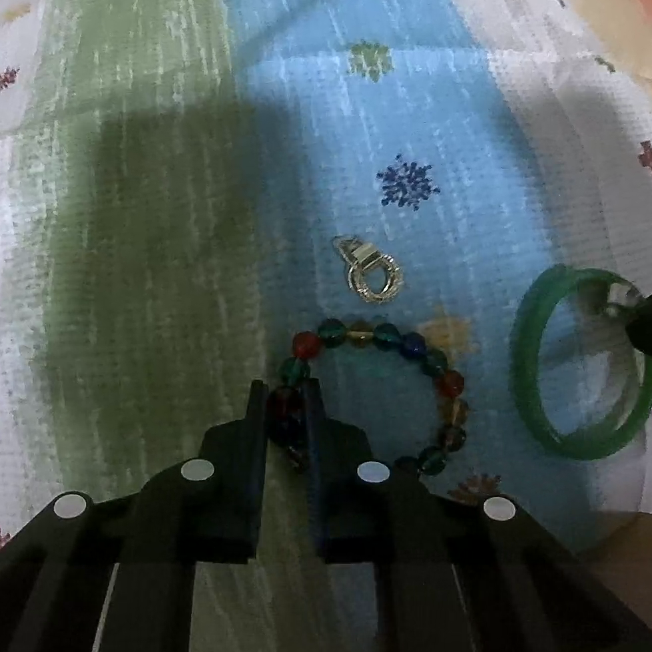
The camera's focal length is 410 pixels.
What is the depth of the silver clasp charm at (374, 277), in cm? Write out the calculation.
True size ≈ 2.3 cm
Opposite edges: (360, 239), (384, 302)
Size in pixels = √((384 - 360)² + (302 - 239)²) = 67 px
Depth = focal length × true size / size in pixels = 410 × 2.3 / 67 = 14.1 cm
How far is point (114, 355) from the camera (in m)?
0.131
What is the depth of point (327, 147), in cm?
14.6
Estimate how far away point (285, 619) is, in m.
0.107
